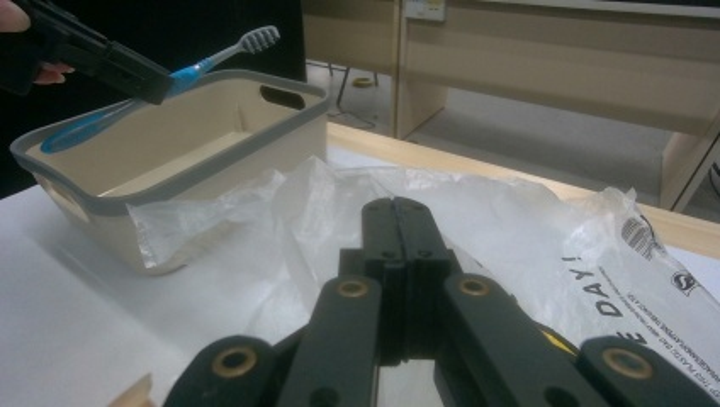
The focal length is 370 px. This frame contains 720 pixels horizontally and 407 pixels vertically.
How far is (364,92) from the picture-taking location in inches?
97.97

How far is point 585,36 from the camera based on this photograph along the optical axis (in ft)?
4.207

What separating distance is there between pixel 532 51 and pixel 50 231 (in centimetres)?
155.3

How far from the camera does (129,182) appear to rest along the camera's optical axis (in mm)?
430

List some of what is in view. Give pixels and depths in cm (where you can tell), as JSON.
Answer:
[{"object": "bin", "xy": [196, 160]}, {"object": "toothbrush", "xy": [214, 60], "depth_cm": 28.1}, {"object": "crumpled clear plastic bag", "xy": [510, 229]}]

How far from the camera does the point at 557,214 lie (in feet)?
1.069

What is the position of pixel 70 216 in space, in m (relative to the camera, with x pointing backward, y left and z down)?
(-0.342, 0.270, 0.010)

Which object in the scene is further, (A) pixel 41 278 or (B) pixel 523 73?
(B) pixel 523 73

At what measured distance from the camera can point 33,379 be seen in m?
0.246

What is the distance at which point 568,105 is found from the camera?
4.711 ft

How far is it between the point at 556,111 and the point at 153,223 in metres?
2.495

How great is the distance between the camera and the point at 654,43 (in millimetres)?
1188

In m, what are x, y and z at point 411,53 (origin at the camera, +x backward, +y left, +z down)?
(-1.695, -0.244, -0.702)

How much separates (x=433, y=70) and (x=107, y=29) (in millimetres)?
1262

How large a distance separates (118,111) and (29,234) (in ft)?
0.682

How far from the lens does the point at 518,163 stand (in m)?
1.787

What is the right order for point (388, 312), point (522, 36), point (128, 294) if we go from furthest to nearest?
point (522, 36), point (128, 294), point (388, 312)

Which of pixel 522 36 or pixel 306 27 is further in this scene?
pixel 306 27
